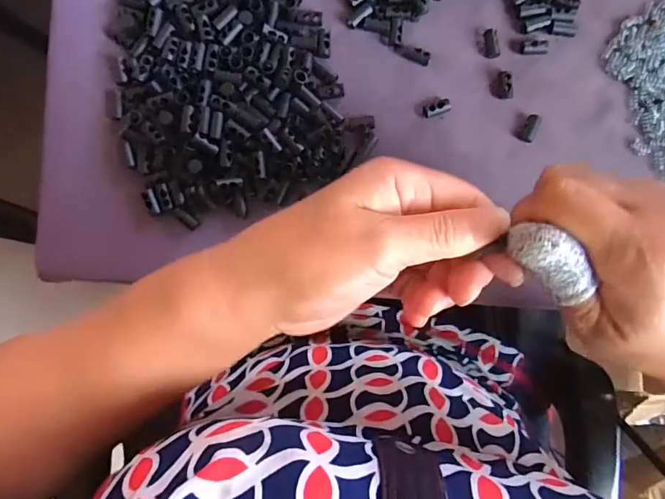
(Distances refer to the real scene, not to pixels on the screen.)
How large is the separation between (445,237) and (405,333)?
211 millimetres

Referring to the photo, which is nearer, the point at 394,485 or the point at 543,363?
the point at 394,485

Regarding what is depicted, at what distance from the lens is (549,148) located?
1.025ft

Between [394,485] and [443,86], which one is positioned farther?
[443,86]

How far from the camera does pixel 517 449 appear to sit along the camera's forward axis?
0.917 ft

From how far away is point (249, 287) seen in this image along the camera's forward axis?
0.178 metres

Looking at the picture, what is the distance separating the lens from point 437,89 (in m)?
0.315

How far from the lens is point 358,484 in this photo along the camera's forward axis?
18.1 cm

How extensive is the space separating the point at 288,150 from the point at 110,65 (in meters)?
0.138

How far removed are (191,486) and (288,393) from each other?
0.117 m

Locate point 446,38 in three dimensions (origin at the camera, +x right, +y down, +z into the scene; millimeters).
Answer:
(81, -149, 316)

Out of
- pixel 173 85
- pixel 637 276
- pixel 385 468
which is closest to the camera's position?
pixel 637 276

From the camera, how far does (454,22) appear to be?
0.316 m

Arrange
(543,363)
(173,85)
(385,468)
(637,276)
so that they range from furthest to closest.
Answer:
(543,363) > (173,85) > (385,468) > (637,276)

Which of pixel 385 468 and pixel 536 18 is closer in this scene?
pixel 385 468

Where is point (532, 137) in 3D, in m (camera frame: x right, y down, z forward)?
(0.141, -0.079, 0.312)

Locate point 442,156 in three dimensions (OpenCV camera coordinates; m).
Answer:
(0.078, -0.065, 0.313)

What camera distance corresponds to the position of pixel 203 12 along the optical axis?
11.91 inches

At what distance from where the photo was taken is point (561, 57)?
314mm

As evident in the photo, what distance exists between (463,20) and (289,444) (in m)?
0.297

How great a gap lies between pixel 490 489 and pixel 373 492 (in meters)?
0.056

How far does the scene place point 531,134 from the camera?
1.025 ft

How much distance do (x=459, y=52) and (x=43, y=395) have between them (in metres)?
0.321
